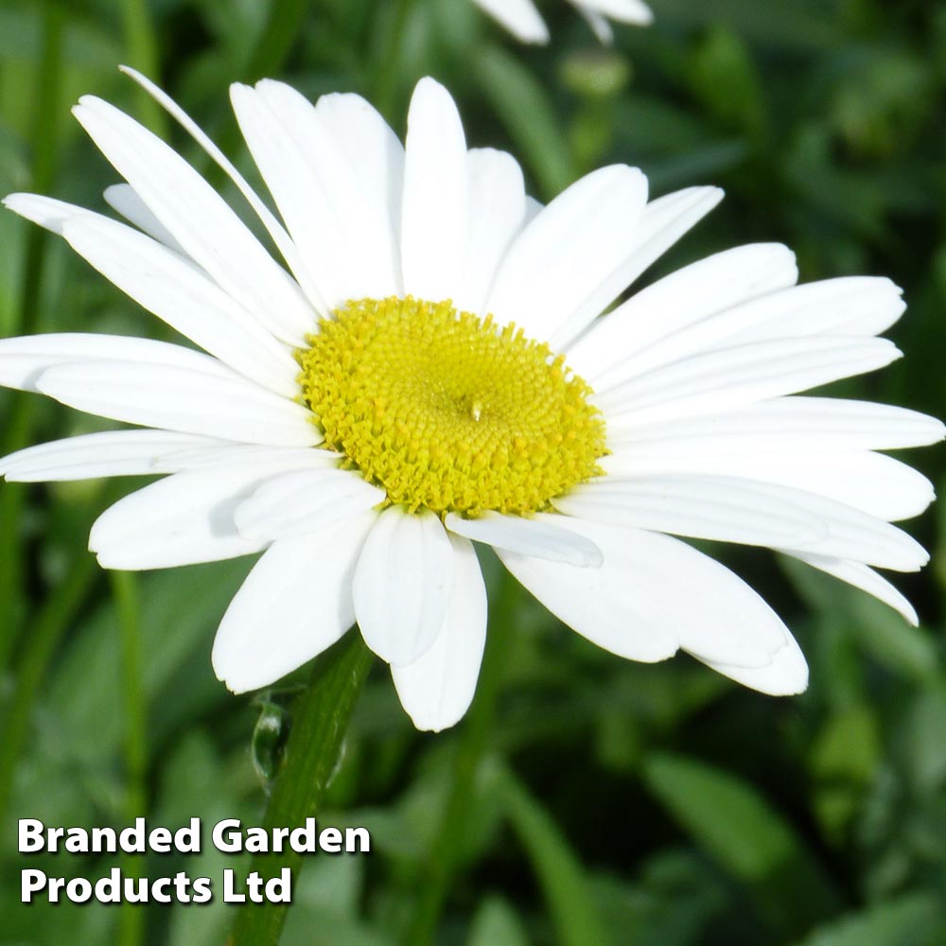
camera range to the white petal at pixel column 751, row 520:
16.2 cm
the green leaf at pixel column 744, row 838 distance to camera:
26.1 cm
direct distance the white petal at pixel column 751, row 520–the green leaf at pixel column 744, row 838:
10.7 cm
